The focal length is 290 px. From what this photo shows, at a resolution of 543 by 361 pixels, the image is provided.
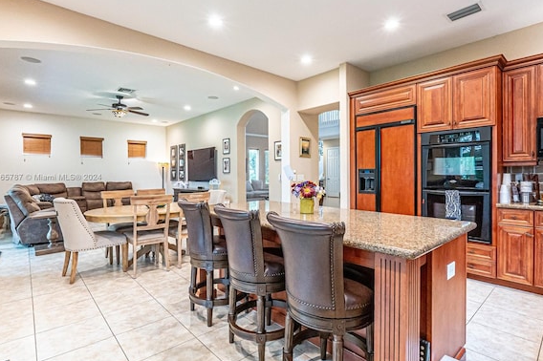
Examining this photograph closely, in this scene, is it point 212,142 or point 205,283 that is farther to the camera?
point 212,142

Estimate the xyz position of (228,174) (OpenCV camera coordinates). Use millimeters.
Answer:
(-1024, -154, 7089)

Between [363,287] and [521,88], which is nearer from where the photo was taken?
[363,287]

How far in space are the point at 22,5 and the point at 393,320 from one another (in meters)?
3.91

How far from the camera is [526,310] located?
8.12ft

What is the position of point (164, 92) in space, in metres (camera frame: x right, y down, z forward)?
(-2.18, -1.82, 6.01)

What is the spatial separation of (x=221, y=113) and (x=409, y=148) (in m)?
5.07

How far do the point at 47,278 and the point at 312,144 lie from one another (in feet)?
14.3

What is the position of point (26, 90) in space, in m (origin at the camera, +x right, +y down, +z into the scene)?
(-4.86, -1.80, 5.93)

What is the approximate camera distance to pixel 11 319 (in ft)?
8.53

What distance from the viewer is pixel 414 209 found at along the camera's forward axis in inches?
138

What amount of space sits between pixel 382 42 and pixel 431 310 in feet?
10.6

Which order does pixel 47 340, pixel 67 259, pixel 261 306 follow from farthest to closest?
pixel 67 259 > pixel 47 340 > pixel 261 306

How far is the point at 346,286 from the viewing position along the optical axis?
60.2 inches

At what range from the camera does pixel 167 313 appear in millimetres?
2637

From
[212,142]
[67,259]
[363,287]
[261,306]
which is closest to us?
[363,287]

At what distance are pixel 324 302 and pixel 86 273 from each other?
3.57m

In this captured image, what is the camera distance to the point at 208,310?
2386 mm

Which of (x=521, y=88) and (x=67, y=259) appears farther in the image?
(x=67, y=259)

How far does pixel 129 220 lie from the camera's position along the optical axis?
11.8ft

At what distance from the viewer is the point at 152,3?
2799mm

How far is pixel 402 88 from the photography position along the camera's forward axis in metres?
3.61

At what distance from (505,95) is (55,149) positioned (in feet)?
32.7
